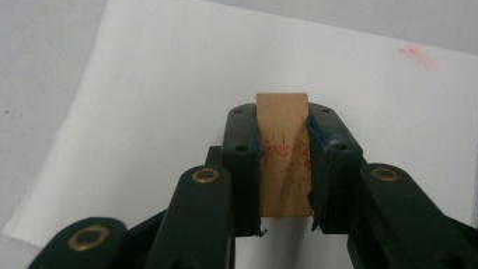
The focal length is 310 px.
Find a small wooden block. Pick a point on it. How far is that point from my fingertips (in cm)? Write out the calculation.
Where the fingertips would meet: at (277, 136), depth ≈ 10.8 cm
Small wooden block: at (282, 108), depth ≈ 9.8 cm
Forward = object depth - fingertip depth = 9.8 - 10.8 = -1.0 cm
Right of the fingertips ≈ 0.1 cm
Down from the fingertips ≈ -0.9 cm
Distance = sqrt(forward^2 + right^2 + down^2) = sqrt((-1.0)^2 + 0.1^2 + (-0.9)^2) = 1.3 cm
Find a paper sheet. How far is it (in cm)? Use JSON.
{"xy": [189, 53], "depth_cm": 11.6}
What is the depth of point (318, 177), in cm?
8.7
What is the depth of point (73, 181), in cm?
10.8
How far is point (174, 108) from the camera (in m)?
0.113
